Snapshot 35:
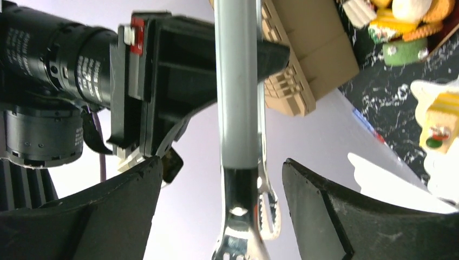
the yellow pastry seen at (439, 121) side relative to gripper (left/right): right
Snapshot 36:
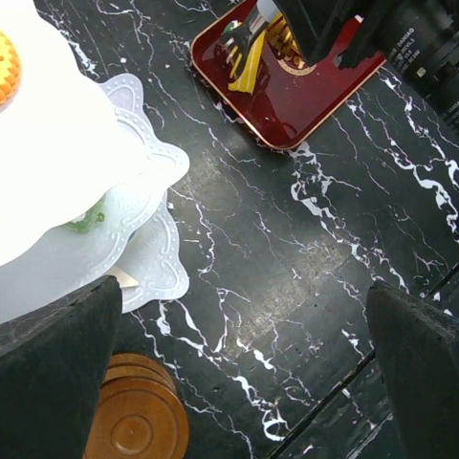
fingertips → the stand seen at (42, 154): 0.117 meters
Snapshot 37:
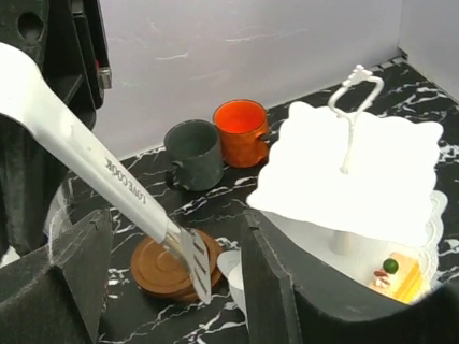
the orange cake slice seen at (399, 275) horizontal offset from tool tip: right by 0.202 meters
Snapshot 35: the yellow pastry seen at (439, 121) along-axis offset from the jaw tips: 0.089 meters
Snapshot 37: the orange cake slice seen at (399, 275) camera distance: 0.444 meters
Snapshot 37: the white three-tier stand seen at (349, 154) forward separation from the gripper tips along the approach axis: 0.202 meters
